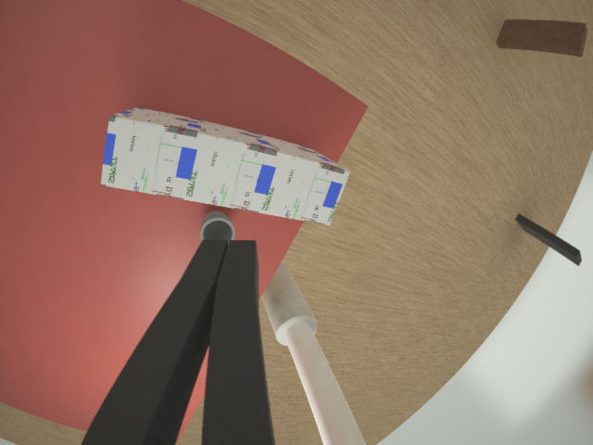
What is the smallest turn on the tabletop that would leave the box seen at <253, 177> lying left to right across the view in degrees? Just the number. 19
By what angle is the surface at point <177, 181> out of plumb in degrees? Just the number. 90
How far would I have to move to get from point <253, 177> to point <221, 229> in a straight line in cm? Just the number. 16.7
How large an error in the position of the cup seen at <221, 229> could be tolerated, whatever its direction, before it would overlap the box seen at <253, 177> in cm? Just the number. 4.9
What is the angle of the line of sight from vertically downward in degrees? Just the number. 32
